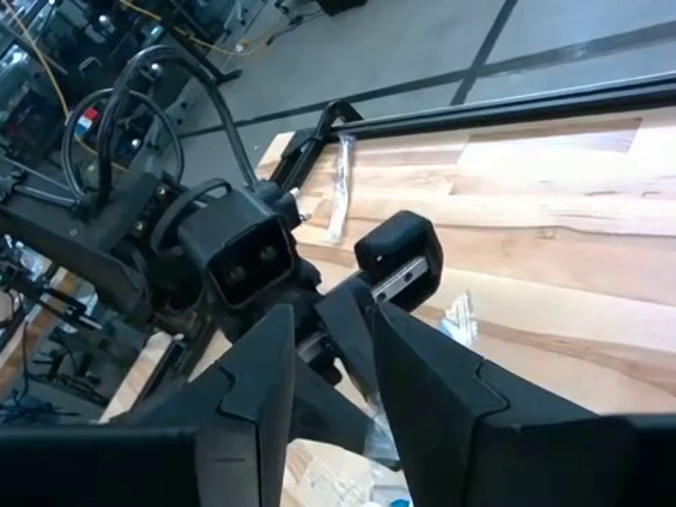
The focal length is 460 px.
What's the distance to the point at [396, 97] from the camera position in centimeters? Tell me briefly. About 241 centimetres from the camera.
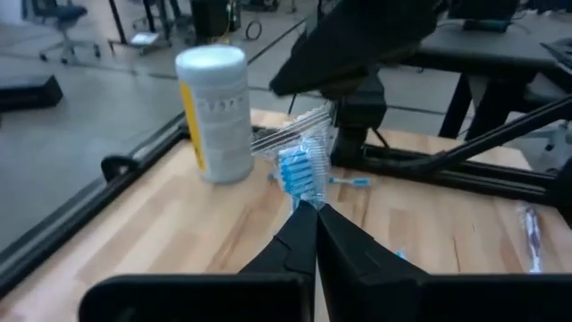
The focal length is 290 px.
What's the distance to the point at [37, 72] from the camera position in centimeters? Tell me briefly. About 329 centimetres from the camera.
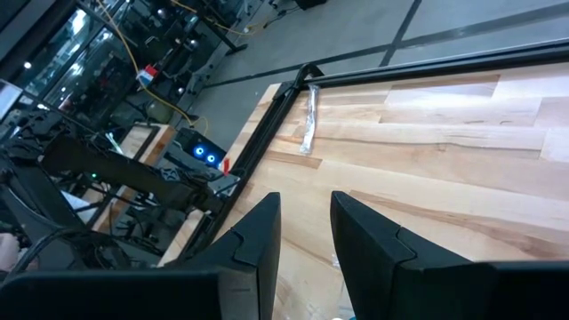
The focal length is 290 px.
What's the distance to the point at [36, 66] from the camera position in centimeters? Tell me briefly. About 348 centimetres from the camera.
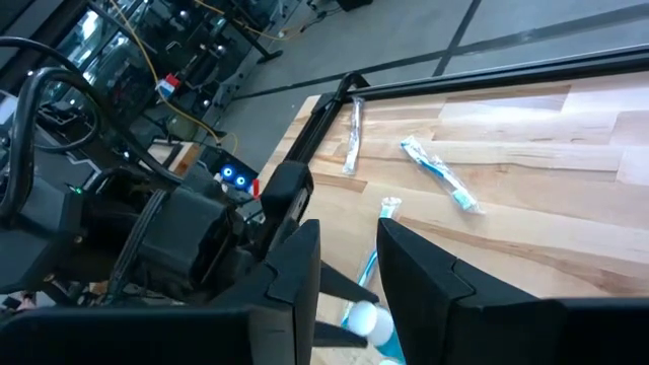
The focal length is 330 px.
What's the distance to the point at [54, 200] from the camera position in centimeters? Tell me briefly. About 18 centimetres from the camera.
